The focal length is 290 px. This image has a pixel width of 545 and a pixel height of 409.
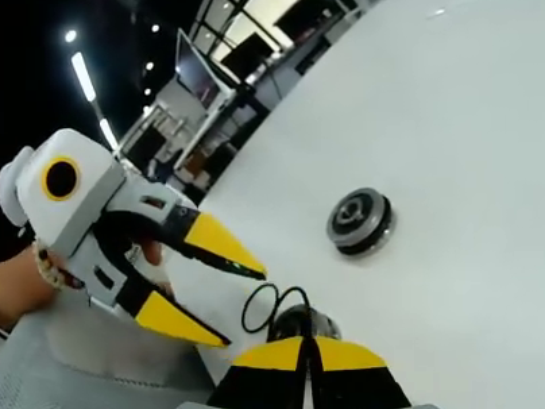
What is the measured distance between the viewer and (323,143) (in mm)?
330

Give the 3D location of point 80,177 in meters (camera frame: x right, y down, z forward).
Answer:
(-0.121, -0.015, 0.149)

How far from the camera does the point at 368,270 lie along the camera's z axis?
0.513ft

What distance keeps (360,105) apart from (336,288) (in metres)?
0.24

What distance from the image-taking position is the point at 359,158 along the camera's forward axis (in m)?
0.24

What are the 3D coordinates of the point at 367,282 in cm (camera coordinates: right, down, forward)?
(5.3, 4.5, 15.2)

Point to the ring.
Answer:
[267,300]

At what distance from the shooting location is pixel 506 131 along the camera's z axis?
5.03 inches

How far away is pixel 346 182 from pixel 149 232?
0.16m

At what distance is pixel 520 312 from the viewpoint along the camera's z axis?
0.243ft

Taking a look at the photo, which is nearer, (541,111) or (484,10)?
(541,111)

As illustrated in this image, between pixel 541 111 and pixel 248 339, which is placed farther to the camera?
pixel 248 339

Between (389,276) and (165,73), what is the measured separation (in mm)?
5340

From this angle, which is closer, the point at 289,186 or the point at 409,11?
the point at 289,186

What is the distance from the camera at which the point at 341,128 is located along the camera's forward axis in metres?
0.32

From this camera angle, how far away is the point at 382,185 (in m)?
0.20

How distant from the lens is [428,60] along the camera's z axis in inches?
10.37

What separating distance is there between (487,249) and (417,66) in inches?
10.22
